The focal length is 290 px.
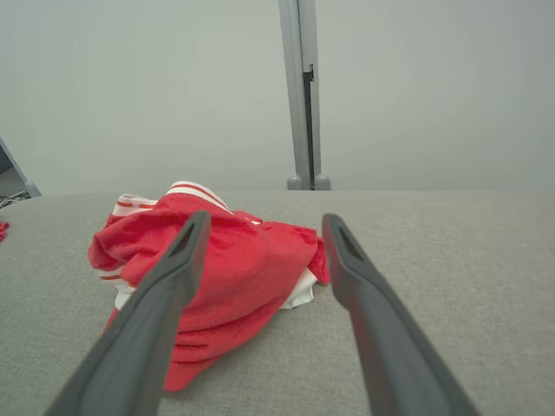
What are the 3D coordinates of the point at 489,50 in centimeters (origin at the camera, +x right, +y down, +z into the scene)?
(38.3, -28.5, 50.3)

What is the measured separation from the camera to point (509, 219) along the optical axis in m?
0.33

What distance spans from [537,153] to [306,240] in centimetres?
62.5

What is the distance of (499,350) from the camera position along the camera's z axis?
204 millimetres

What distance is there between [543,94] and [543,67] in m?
0.05

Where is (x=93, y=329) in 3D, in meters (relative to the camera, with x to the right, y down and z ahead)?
(-0.170, 0.112, 0.253)

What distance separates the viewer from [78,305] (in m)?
0.28

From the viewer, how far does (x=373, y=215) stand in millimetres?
360

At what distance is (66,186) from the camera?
941 millimetres

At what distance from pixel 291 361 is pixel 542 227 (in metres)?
0.31

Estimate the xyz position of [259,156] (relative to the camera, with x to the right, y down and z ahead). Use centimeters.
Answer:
(-4.8, -13.2, 72.3)

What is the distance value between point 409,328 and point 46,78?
99.9 centimetres

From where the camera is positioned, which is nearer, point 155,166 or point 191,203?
point 191,203

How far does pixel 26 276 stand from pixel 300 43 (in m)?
0.60

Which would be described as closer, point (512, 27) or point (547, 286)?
point (547, 286)

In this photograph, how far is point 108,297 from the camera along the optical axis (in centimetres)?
28.3

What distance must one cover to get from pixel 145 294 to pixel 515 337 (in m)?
0.26

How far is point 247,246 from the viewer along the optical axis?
198mm

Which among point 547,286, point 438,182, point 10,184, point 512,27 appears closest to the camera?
point 547,286

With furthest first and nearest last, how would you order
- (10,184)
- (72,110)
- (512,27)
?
(10,184)
(72,110)
(512,27)

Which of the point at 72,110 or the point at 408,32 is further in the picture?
the point at 72,110

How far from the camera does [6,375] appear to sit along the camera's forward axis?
22.6 cm

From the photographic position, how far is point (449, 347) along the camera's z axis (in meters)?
0.21
